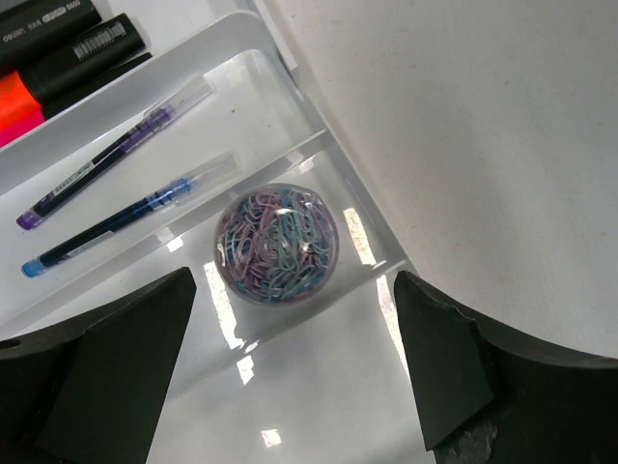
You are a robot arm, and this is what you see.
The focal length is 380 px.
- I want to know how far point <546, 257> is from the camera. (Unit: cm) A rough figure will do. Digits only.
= 23
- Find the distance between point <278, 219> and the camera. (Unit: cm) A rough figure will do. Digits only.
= 18
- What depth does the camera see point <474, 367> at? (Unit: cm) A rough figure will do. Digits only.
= 8
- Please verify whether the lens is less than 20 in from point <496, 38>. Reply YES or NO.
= YES
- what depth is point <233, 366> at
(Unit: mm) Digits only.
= 222
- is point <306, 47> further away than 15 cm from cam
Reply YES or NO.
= YES
